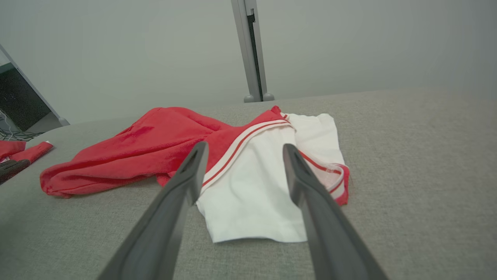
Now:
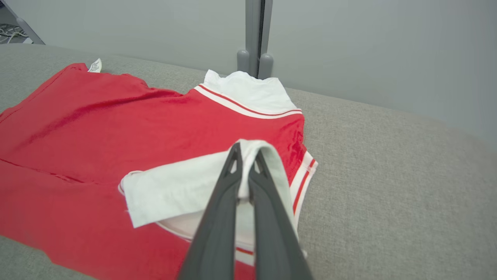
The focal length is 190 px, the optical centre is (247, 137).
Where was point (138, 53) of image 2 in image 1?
hidden
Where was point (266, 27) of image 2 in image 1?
[263, 74]
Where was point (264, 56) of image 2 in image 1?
[265, 95]
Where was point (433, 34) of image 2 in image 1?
[388, 41]
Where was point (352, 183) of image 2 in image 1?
[367, 127]
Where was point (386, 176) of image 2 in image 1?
[391, 118]
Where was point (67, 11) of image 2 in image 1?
[105, 103]
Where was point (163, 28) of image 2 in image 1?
[183, 96]
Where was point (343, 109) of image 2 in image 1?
[340, 96]
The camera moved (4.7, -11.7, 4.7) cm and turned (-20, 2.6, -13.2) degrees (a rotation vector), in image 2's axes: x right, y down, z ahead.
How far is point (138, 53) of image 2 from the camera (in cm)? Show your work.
In image 1: hidden, so can't triangulate
Depth ≈ 67.6 cm
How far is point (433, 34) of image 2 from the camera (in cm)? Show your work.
In image 1: (388, 41)
Lens distortion: too large to triangulate
Depth ≈ 37.4 cm
